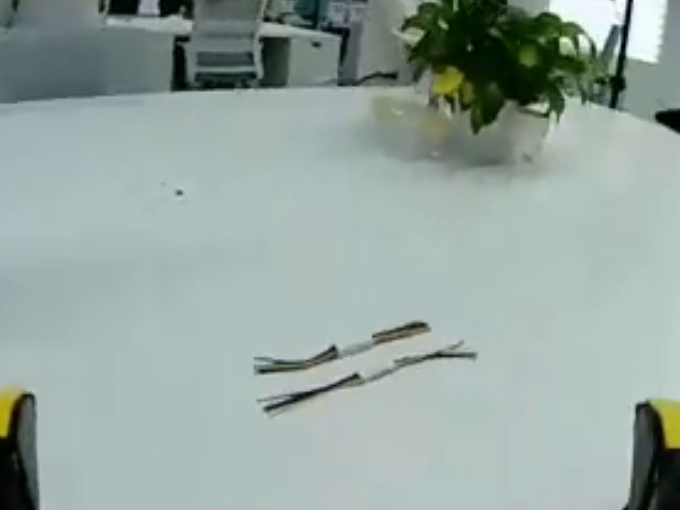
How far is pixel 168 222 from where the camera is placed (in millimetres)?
578

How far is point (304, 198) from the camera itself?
0.69 metres

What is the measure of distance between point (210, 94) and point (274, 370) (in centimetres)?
97.0

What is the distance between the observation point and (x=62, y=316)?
397 mm

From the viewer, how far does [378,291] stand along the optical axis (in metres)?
0.51

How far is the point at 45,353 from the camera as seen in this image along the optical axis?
1.160 ft

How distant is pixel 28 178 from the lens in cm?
62.5

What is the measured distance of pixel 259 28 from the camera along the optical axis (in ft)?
9.89

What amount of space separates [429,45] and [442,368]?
66.8 centimetres

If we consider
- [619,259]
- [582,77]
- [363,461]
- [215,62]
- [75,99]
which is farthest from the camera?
[215,62]

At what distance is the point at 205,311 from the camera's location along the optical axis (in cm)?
44.3

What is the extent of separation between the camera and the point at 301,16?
4227mm

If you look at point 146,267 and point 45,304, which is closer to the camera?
point 45,304

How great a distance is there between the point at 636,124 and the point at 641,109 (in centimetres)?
455.4

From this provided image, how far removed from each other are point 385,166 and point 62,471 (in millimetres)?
698

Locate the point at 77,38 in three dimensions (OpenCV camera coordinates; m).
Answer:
(-0.619, -0.480, 1.022)

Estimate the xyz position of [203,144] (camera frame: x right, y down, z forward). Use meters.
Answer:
(-0.234, -0.184, 0.848)

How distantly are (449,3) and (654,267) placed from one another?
22.67 inches

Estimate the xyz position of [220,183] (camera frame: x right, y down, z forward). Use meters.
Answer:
(-0.166, -0.096, 0.704)

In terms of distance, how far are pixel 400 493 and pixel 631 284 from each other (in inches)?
16.46

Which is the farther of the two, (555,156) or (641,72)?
(641,72)

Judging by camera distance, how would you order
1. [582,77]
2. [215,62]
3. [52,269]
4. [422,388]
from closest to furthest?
[422,388] → [52,269] → [582,77] → [215,62]

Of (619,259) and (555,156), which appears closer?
(619,259)
